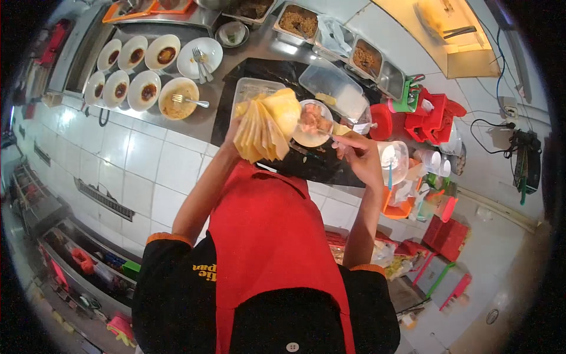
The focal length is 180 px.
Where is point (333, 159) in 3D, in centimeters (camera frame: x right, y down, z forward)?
(22.3, -7.8, 72.8)

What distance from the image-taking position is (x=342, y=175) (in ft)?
2.52

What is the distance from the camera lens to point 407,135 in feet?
2.58

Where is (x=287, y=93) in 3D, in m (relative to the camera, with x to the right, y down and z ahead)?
(0.018, -0.178, 0.357)

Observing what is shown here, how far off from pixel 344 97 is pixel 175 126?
669mm

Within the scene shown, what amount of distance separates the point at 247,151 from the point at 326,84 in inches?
18.59

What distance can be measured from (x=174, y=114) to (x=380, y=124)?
0.86 meters

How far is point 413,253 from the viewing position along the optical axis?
2.10 meters

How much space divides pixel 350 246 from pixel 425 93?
773 mm

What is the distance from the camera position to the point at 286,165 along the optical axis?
70.2 centimetres

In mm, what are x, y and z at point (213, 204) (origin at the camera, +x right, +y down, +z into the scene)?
(-145, 58, 383)

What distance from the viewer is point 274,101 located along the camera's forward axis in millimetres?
356

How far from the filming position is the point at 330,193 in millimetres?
1632

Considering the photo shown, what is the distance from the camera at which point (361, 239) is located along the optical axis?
0.42 metres

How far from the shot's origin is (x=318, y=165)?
2.368 ft

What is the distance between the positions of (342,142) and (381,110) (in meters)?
0.52

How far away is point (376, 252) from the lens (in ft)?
5.50

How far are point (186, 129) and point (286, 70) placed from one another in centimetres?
43.9
